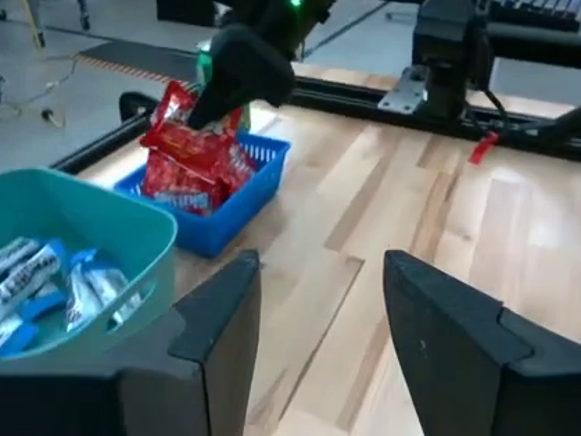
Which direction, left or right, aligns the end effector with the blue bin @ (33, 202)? left
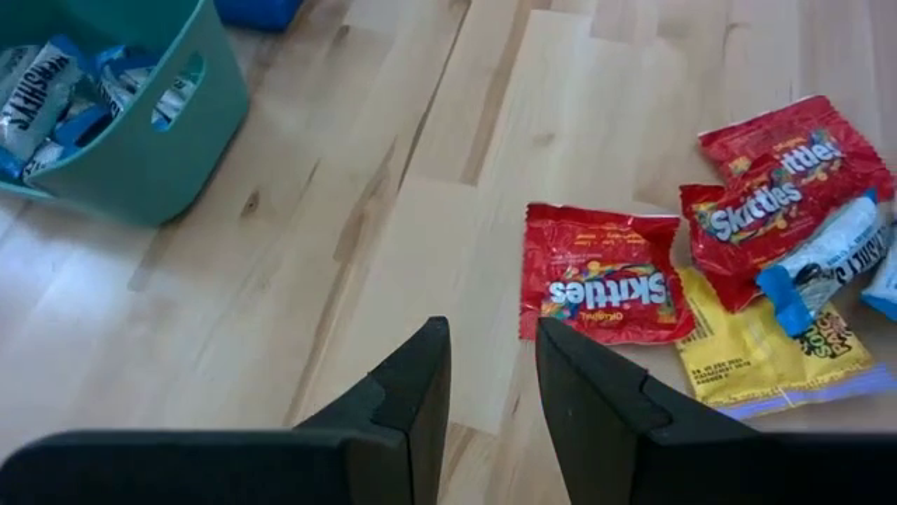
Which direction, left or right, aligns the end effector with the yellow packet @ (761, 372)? right
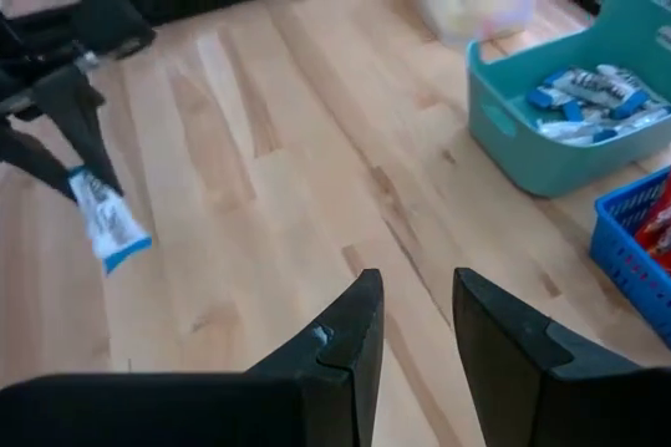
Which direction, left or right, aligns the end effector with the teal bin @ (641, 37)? right
